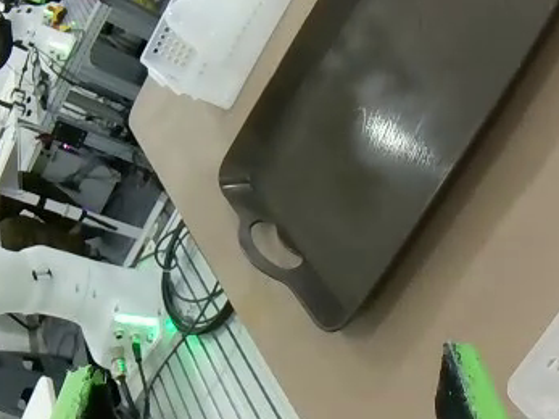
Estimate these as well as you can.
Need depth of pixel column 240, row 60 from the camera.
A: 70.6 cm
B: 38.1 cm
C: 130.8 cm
A: 70.6 cm
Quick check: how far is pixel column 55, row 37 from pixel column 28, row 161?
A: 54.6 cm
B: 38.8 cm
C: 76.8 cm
C: 76.8 cm
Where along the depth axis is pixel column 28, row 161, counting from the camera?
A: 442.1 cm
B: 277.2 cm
B: 277.2 cm
